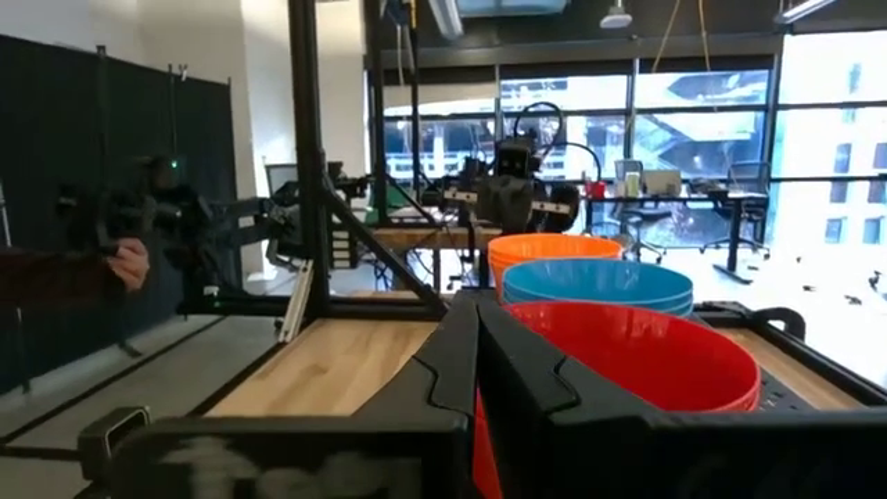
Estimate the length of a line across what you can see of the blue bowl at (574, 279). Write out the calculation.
True span ≈ 11.5 cm
Edges: (505, 275), (691, 288)
Apparent span = √((691 − 505)² + (288 − 275)²) = 186 px
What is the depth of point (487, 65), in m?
4.855
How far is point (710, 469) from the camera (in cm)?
3.6
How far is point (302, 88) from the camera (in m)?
0.732
